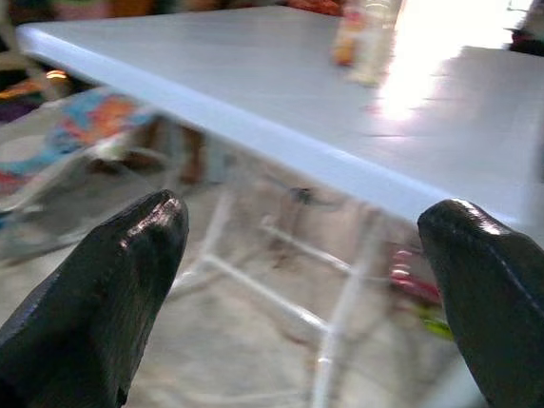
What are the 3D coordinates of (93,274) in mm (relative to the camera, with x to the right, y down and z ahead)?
(-30, 12, 64)

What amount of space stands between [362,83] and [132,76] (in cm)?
32.1

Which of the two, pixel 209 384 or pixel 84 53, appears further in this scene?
pixel 209 384

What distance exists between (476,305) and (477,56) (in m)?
0.979

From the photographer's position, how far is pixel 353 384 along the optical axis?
0.934 metres

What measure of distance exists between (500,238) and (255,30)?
81.4 centimetres

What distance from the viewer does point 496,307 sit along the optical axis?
0.071 meters

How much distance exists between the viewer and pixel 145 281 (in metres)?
0.079

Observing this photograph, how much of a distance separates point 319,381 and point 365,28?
0.765 metres

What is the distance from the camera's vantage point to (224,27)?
2.621 ft

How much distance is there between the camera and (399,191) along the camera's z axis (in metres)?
0.358

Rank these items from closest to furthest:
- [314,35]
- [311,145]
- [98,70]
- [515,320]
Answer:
[515,320] → [311,145] → [98,70] → [314,35]

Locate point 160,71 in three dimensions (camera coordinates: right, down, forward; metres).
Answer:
(-0.149, -0.175, 0.501)

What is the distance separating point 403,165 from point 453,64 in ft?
1.942

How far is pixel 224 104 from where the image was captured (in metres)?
0.437

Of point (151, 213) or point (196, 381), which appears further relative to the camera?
point (196, 381)

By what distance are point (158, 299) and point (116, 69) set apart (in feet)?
1.749

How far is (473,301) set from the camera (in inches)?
3.13

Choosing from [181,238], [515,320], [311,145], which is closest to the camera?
[515,320]

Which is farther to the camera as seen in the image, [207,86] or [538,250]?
[207,86]

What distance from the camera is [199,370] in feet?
3.019

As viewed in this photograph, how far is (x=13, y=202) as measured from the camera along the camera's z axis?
1045mm

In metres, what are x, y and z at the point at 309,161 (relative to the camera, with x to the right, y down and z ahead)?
(0.039, -0.045, 0.403)
